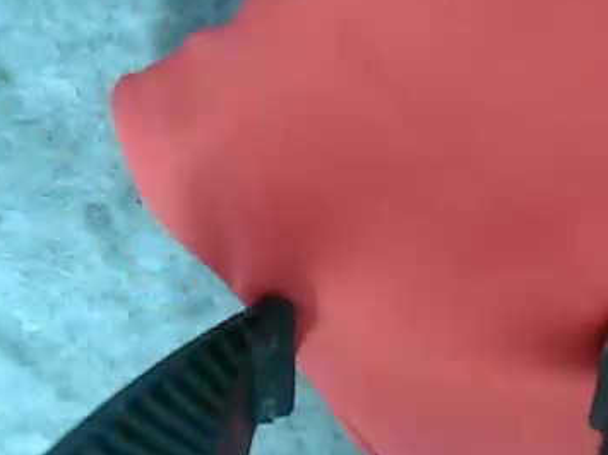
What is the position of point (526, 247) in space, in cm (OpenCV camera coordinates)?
(3.6, 0.3, 12.2)

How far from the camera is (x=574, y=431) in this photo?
13.7 centimetres

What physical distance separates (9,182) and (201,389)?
6.1cm

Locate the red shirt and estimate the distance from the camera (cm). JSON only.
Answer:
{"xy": [557, 41], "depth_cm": 11.2}

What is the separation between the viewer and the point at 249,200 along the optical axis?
0.385ft

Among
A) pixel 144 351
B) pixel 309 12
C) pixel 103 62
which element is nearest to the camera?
pixel 309 12

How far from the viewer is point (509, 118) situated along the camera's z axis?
4.50 inches

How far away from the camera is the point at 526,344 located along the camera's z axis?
12.9 cm

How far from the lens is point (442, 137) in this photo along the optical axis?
4.47 inches

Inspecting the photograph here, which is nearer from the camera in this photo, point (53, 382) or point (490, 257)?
point (490, 257)

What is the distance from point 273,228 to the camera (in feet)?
0.39

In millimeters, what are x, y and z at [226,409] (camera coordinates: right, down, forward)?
(-10, 24, 103)

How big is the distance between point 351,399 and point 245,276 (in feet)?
0.10

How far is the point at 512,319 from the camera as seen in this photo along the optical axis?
0.418ft

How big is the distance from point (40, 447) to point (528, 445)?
0.10 metres

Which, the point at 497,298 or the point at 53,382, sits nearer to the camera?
the point at 497,298

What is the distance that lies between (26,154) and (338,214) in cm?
5.9

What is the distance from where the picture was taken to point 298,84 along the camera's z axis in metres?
0.11
